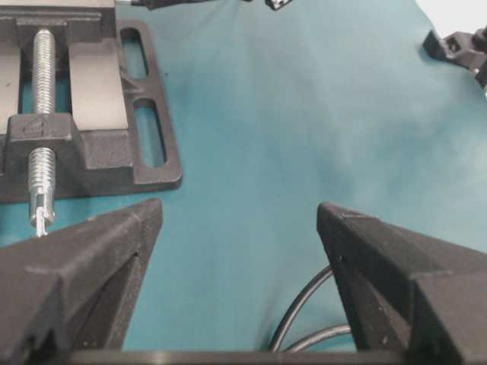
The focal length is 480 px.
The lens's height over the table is 25.9 centimetres.
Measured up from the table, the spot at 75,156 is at 4.0 centimetres.
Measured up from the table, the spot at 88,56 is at 3.2 centimetres.
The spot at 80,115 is 3.1 centimetres above the table.
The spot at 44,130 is 5.6 centimetres above the table.
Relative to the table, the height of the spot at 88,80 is 3.1 centimetres.
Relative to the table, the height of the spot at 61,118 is 5.6 centimetres.
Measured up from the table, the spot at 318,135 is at 0.0 centimetres.
